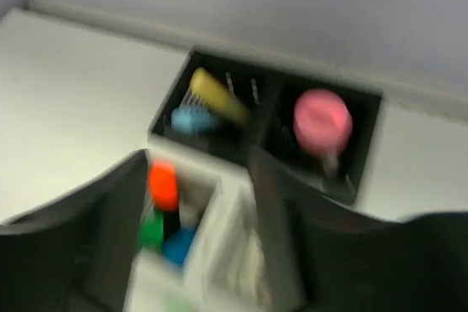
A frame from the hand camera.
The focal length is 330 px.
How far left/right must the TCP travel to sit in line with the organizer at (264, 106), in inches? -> 2.1 to the right
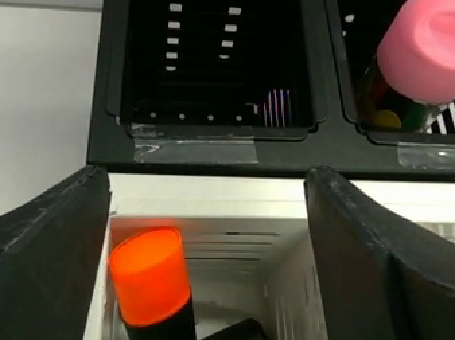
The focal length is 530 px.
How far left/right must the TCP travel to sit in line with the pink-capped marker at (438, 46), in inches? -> 3.6 to the right
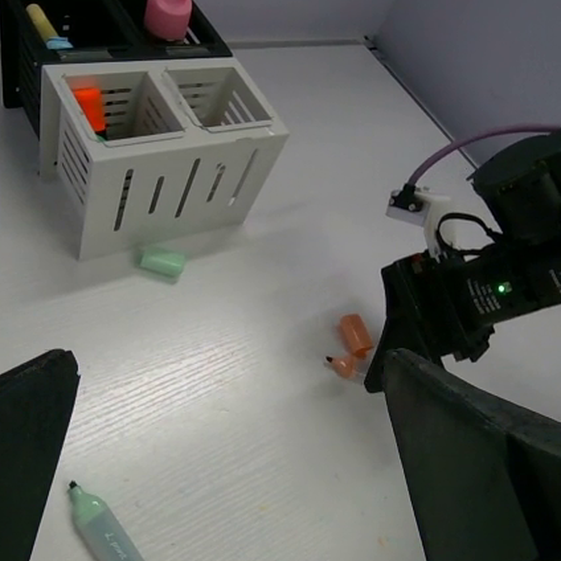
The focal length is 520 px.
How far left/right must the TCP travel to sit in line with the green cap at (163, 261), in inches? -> 2.9 to the left
